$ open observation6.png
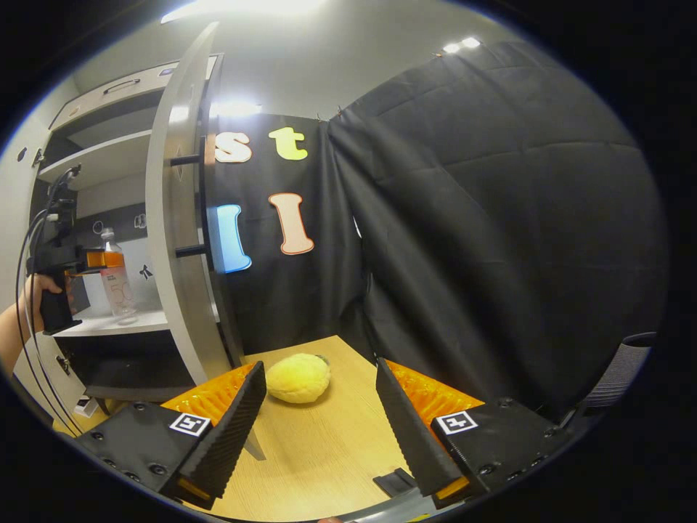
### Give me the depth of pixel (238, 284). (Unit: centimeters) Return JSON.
{"estimate_cm": 80.9}

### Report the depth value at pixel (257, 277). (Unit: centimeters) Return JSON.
{"estimate_cm": 85.9}

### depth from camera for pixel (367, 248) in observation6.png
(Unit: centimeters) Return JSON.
{"estimate_cm": 105.0}

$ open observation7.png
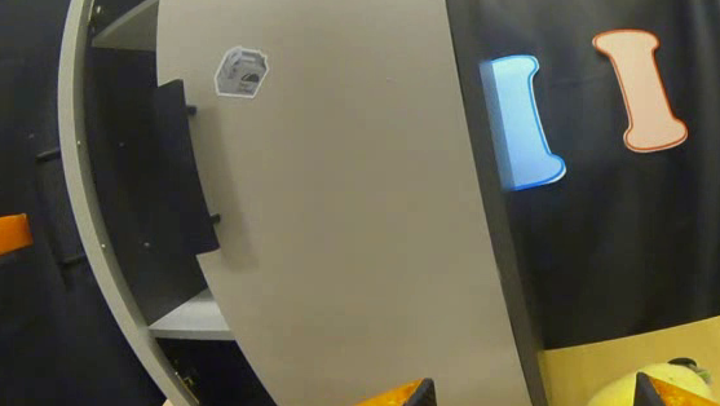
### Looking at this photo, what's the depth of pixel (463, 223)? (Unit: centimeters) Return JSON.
{"estimate_cm": 30.1}

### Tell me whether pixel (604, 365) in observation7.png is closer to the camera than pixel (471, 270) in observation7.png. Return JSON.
{"estimate": false}

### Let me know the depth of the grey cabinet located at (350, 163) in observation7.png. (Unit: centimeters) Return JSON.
{"estimate_cm": 30.6}

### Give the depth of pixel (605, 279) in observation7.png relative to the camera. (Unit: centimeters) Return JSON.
{"estimate_cm": 71.5}

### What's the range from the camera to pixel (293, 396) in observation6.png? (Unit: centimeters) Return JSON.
{"estimate_cm": 47.0}

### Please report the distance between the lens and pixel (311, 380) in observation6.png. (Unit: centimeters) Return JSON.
{"estimate_cm": 50.3}

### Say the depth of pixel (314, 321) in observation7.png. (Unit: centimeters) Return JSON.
{"estimate_cm": 35.1}

